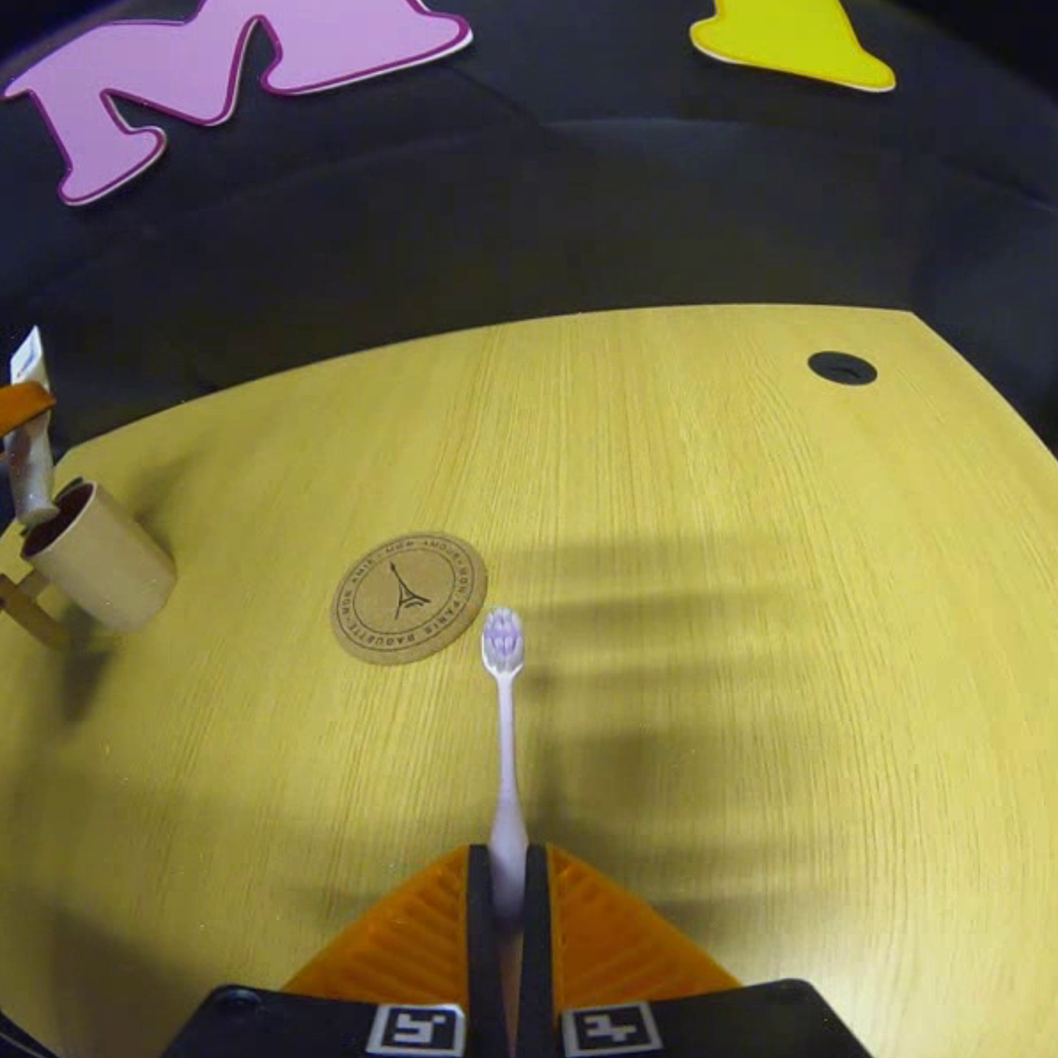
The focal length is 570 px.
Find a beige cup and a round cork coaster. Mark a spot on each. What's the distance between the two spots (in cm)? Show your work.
Beige cup: pixel (98, 553), depth ~ 31.3 cm
Round cork coaster: pixel (406, 596), depth ~ 31.5 cm
Gap in the image plane ~ 21.5 cm
Depth gap = 31.5 - 31.3 = 0.2 cm
Total distance = sqrt(gap in the image plane**2 + depth gap**2) = sqrt(21.5**2 + 0.2**2) = 21.5 cm
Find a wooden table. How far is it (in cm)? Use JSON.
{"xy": [764, 665], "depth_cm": 23.3}
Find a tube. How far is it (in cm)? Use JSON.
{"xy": [27, 468], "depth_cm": 26.9}
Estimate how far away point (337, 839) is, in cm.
23.6
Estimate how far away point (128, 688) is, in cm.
33.2
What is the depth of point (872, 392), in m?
0.321
